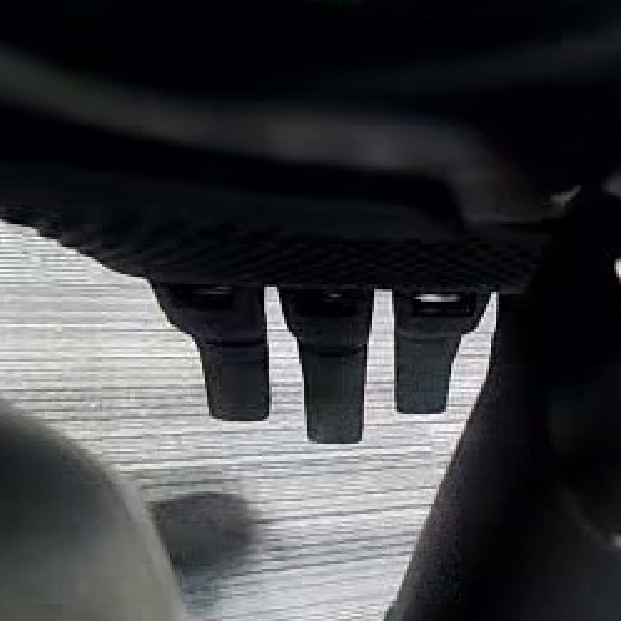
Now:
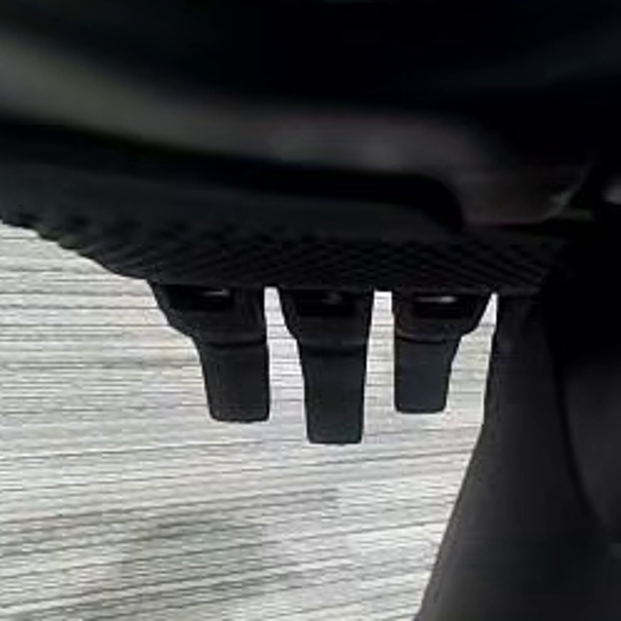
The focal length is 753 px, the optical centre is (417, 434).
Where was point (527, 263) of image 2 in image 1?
on the gripper
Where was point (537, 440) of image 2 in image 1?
on the gripper
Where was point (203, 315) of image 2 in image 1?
on the gripper
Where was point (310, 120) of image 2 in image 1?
on the gripper
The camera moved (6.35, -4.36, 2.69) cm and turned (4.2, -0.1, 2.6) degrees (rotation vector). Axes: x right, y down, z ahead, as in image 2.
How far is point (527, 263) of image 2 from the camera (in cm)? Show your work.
Same point in image 1: it moves with the camera, so can't triangulate
Estimated depth ~ 7.5 cm
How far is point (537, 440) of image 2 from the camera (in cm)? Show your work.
Same point in image 1: it moves with the camera, so can't triangulate
Estimated depth ~ 6.4 cm
